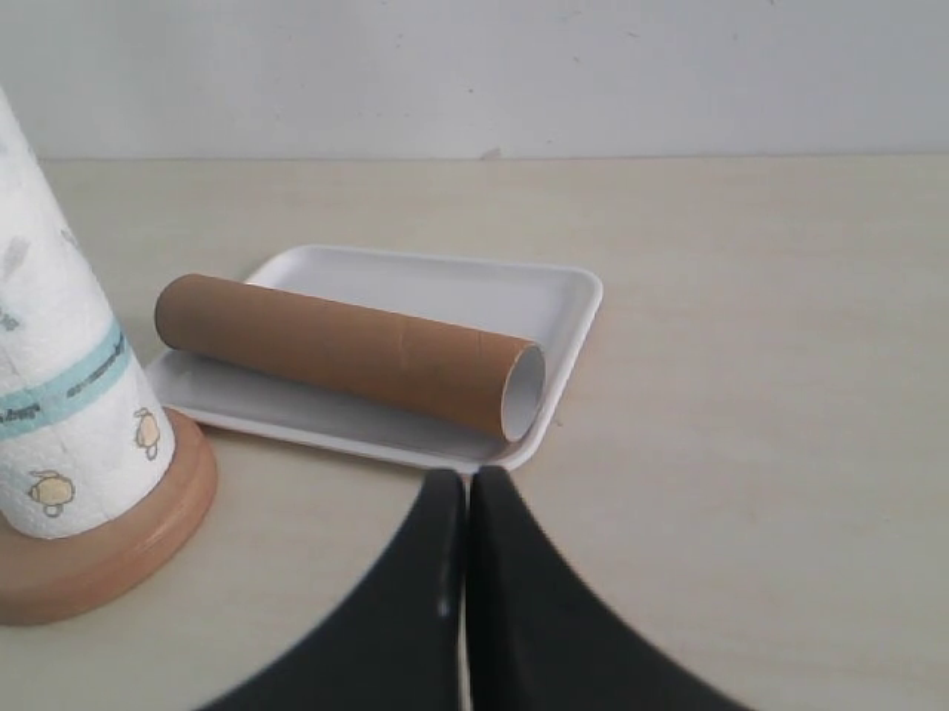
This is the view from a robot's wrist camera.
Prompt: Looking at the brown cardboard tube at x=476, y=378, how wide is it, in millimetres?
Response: 49 millimetres.

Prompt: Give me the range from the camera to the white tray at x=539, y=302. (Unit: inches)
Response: 19.4 inches.

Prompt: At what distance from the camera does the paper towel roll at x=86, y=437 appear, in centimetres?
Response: 33.0 centimetres.

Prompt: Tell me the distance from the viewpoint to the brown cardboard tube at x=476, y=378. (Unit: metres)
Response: 0.354 metres.

